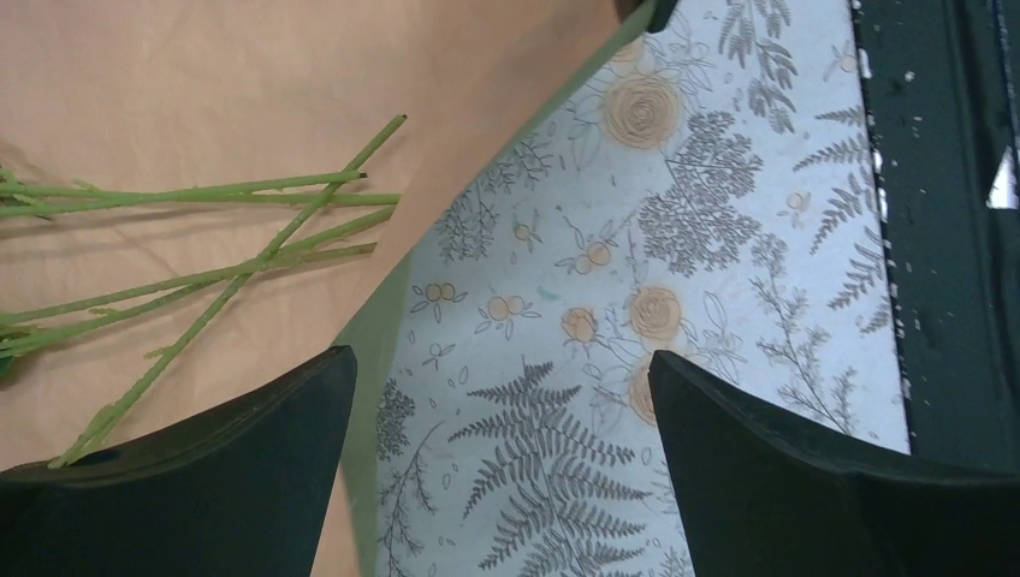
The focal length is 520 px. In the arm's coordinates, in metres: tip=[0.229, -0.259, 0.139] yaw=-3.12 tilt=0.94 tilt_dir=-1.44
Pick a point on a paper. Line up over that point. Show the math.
Paper: at (167, 95)
Spot straight below the gripper: (543, 342)
Gap right in the image ≈ -0.222 m
Gap up in the image ≈ 0.145 m
Image right, in the arm's axes = (cos(yaw), sin(yaw)) = (cos(-3.12), sin(-3.12)) = (-1.000, -0.022)
Image up, in the arm's axes = (-sin(yaw), cos(yaw)) = (0.022, -1.000)
Move = gap right × image right + gap up × image up = -0.222 × (-1.000, -0.022) + 0.145 × (0.022, -1.000) = (0.225, -0.140) m
Goal = tip + move = (0.229, -0.259) + (0.225, -0.140) = (0.454, -0.399) m
Distance to move = √(0.225² + (-0.140)²) = 0.265 m
Lined up before moving (within 0.02 m)? 0.265 ≥ 0.02, so no
